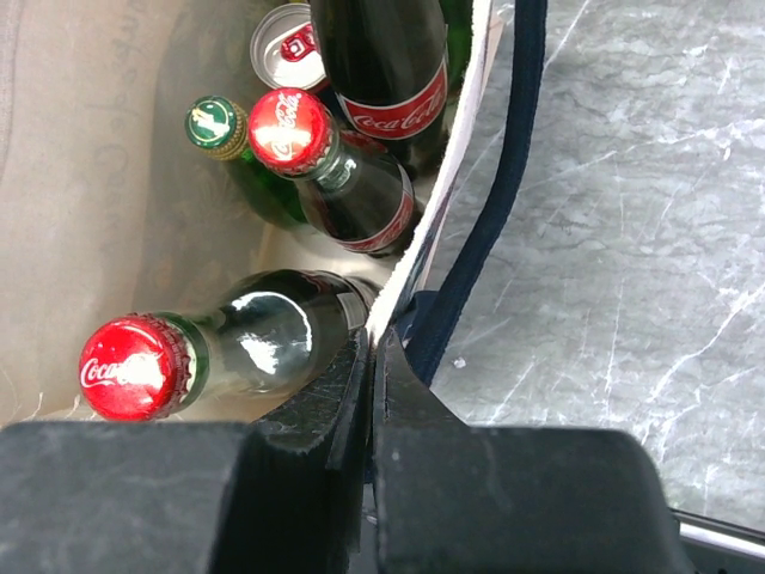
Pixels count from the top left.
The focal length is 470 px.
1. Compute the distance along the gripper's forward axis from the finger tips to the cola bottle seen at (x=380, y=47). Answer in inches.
About 4.4in along the axis.
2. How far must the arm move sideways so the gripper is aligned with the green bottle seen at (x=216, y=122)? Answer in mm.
Best guess: 75mm left.
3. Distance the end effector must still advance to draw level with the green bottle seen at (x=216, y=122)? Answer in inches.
Around 4.4in to go.
